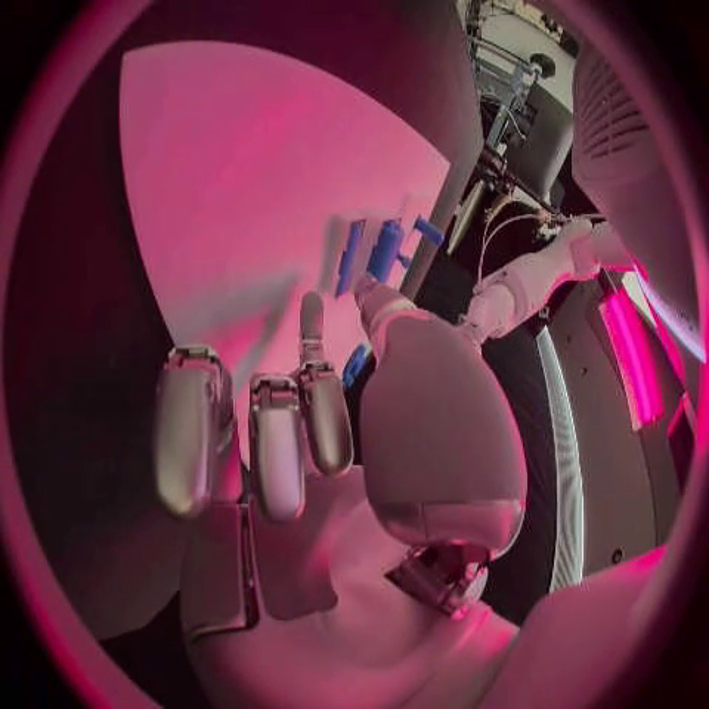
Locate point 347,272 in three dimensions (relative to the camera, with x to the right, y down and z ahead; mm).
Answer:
(-2, -51, 153)

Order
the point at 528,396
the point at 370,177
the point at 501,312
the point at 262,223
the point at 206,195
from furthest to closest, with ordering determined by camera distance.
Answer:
the point at 528,396, the point at 501,312, the point at 370,177, the point at 262,223, the point at 206,195

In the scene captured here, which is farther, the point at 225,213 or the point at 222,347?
the point at 222,347

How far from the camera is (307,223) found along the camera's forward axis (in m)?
0.107

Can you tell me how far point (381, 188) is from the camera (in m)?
0.146

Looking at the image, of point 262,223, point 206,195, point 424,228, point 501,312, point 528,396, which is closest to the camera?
point 206,195

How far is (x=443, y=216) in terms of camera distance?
431 millimetres

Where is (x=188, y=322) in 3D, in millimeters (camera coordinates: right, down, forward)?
(-75, -11, 74)

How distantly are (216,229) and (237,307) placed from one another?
3.9cm

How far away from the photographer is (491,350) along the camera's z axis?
5.155 ft

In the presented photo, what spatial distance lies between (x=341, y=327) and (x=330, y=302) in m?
0.062

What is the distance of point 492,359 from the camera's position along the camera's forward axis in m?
1.514

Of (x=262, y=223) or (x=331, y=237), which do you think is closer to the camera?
(x=262, y=223)

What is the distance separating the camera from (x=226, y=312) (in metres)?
0.092

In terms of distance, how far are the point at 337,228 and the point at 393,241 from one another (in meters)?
0.048

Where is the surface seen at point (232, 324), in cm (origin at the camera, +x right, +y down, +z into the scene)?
(-6.5, -1.3, 9.9)

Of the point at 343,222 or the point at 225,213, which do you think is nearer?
the point at 225,213

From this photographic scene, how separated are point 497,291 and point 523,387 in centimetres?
181.5

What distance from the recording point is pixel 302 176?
0.085m

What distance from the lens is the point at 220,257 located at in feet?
0.241

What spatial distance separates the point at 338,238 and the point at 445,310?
1.705 meters

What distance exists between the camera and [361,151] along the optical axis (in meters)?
0.104

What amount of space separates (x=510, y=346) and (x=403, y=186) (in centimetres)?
226.1
